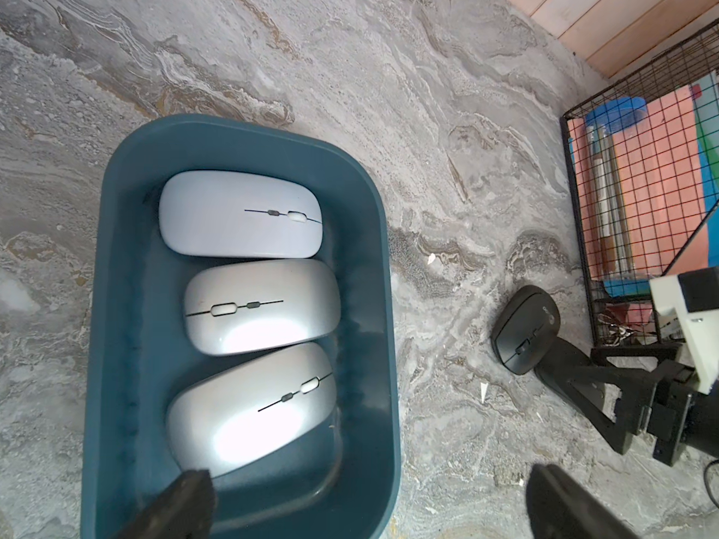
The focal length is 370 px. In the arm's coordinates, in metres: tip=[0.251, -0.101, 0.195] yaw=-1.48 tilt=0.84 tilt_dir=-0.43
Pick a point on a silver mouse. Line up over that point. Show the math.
Silver mouse: pixel (261, 403)
Spot straight below the gripper: (248, 412)
Offset right in the image ≈ 0.007 m
Offset up in the image ≈ 0.004 m
Image right, in the arm's axes = (cos(yaw), sin(yaw)) = (cos(-1.48), sin(-1.48)) = (0.091, -0.996)
Image up, in the arm's axes = (-sin(yaw), cos(yaw)) = (0.996, 0.091)
Move = offset right × image right + offset up × image up = 0.007 × (0.091, -0.996) + 0.004 × (0.996, 0.091) = (0.005, -0.007) m
Target = tip + move = (0.251, -0.101) + (0.005, -0.007) = (0.256, -0.108) m
Distance to move = √(0.005² + (-0.007)²) = 0.009 m
Lined up already (within 0.02 m)? 0.009 < 0.02, so yes
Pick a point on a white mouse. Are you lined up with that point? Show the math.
White mouse: pixel (225, 213)
Spot straight below the gripper: (248, 412)
Offset right in the image ≈ -0.024 m
Offset up in the image ≈ 0.121 m
Image right, in the arm's axes = (cos(yaw), sin(yaw)) = (cos(-1.48), sin(-1.48)) = (0.091, -0.996)
Image up, in the arm's axes = (-sin(yaw), cos(yaw)) = (0.996, 0.091)
Move = offset right × image right + offset up × image up = -0.024 × (0.091, -0.996) + 0.121 × (0.996, 0.091) = (0.118, 0.035) m
Target = tip + move = (0.251, -0.101) + (0.118, 0.035) = (0.369, -0.066) m
Distance to move = √(0.118² + 0.035²) = 0.123 m
Lined up (within 0.02 m)? 0.123 ≥ 0.02, so no
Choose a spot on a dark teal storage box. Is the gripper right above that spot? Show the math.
Dark teal storage box: pixel (305, 508)
Spot straight below the gripper: (248, 412)
Offset right in the image ≈ 0.046 m
Offset up in the image ≈ -0.064 m
Image right, in the arm's axes = (cos(yaw), sin(yaw)) = (cos(-1.48), sin(-1.48)) = (0.091, -0.996)
Image up, in the arm's axes = (-sin(yaw), cos(yaw)) = (0.996, 0.091)
Move = offset right × image right + offset up × image up = 0.046 × (0.091, -0.996) + (-0.064) × (0.996, 0.091) = (-0.060, -0.052) m
Target = tip + move = (0.251, -0.101) + (-0.060, -0.052) = (0.191, -0.153) m
Distance to move = √((-0.060)² + (-0.052)²) = 0.079 m
Lined up (within 0.02 m)? 0.079 ≥ 0.02, so no
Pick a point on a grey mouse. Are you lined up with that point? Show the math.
Grey mouse: pixel (527, 326)
Spot straight below the gripper: (248, 412)
Offset right in the image ≈ 0.265 m
Offset up in the image ≈ 0.060 m
Image right, in the arm's axes = (cos(yaw), sin(yaw)) = (cos(-1.48), sin(-1.48)) = (0.091, -0.996)
Image up, in the arm's axes = (-sin(yaw), cos(yaw)) = (0.996, 0.091)
Move = offset right × image right + offset up × image up = 0.265 × (0.091, -0.996) + 0.060 × (0.996, 0.091) = (0.084, -0.258) m
Target = tip + move = (0.251, -0.101) + (0.084, -0.258) = (0.335, -0.359) m
Distance to move = √(0.084² + (-0.258)²) = 0.271 m
Lined up (within 0.02 m)? 0.271 ≥ 0.02, so no
